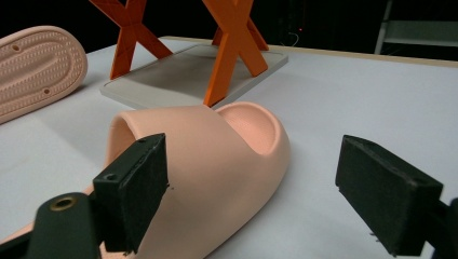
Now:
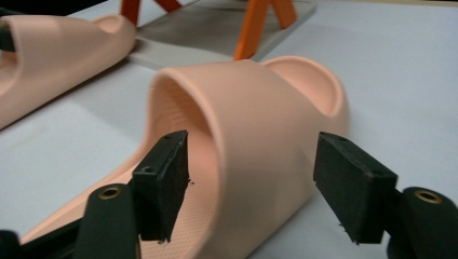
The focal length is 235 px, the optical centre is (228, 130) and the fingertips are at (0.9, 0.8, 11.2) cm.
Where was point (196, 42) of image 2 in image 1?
[176, 86]
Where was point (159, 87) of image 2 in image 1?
[119, 127]
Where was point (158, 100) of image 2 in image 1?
[117, 138]
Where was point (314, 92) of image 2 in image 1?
[262, 133]
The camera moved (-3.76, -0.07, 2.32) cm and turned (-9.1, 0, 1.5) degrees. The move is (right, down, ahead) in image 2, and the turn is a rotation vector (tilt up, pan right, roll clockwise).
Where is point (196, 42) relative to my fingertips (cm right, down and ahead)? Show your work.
In image 1: (176, 86)
Lens distortion: small
Without the rotation = (176, 86) rotated by (9.1, 0, -1.5) degrees = (172, 47)
Parallax in x = 172 - 196 = -24 px
Pixels from centre = 172 - 228 = -56 px
Depth = (focal length × move right - pixels from centre × move ahead) / parallax = (235 × (-3.76) - (-56) × 2.32) / (-24) = (-883.6 - (-129.92)) / (-24) = -753.68 / (-24) = 31.4 cm
Right of the camera = (x - centre x) × depth / focal length = (196 - 228) × 31.4 / 235 = -4.3 cm
Down from the camera = (y - centre y) × depth / focal length = (42 - 130) × 31.4 / 235 = -11.8 cm
From the fingertips = (right, down, depth) - fingertips = (-4.3, -11.8, 31.4) - (0.9, 0.8, 11.2) = (-5.2, -12.6, 20.2) cm
Would closing now pinch that exact spot? no
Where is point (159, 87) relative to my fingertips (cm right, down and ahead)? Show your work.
In image 1: (119, 127)
Lens distortion: small
Without the rotation = (119, 127) rotated by (9.1, 0, -1.5) degrees = (117, 92)
Parallax in x = 117 - 159 = -42 px
Pixels from centre = 117 - 228 = -111 px
Depth = (focal length × move right - pixels from centre × move ahead) / parallax = (235 × (-3.76) - (-111) × 2.32) / (-42) = (-883.6 - (-257.52)) / (-42) = -626.08 / (-42) = 14.9 cm
Right of the camera = (x - centre x) × depth / focal length = (159 - 228) × 14.9 / 235 = -4.4 cm
Down from the camera = (y - centre y) × depth / focal length = (87 - 130) × 14.9 / 235 = -2.7 cm
From the fingertips = (right, down, depth) - fingertips = (-4.4, -2.7, 14.9) - (0.9, 0.8, 11.2) = (-5.3, -3.5, 3.7) cm
Would closing now pinch that exact spot? no
